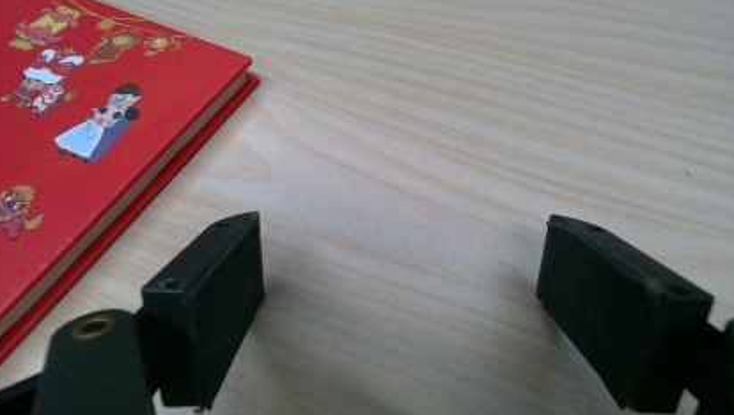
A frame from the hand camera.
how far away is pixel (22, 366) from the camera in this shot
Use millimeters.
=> The depth is 93 mm.
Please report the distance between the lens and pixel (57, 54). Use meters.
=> 0.133 m.
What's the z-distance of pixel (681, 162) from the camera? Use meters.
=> Around 0.125 m.
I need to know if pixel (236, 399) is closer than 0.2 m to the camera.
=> Yes.
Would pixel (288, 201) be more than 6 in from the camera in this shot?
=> No.
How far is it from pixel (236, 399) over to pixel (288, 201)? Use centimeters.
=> Straight line: 5.5 cm.
